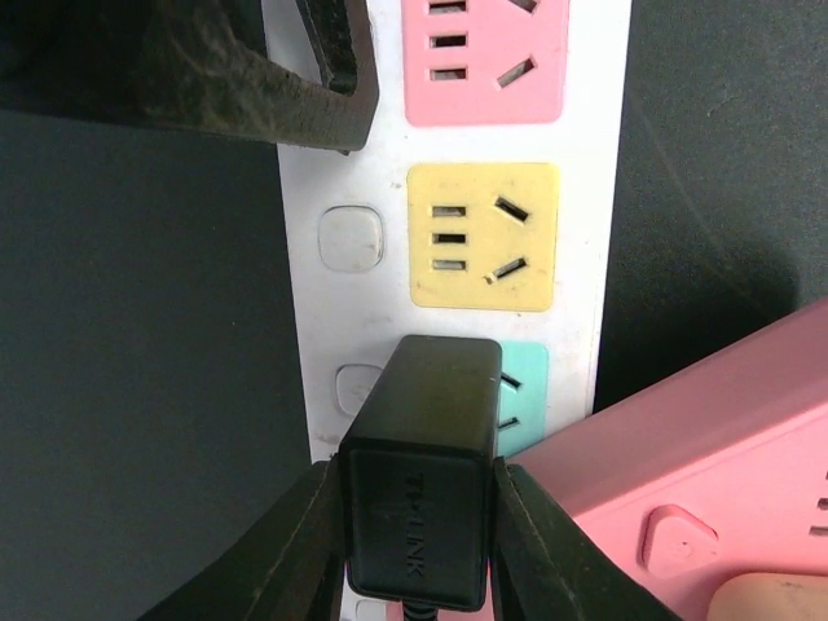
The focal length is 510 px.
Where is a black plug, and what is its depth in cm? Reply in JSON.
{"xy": [418, 445], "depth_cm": 8.5}
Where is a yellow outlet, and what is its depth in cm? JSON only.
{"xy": [481, 219], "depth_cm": 11.3}
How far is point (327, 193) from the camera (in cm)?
11.9
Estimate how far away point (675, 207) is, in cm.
13.2
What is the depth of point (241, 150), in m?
0.152
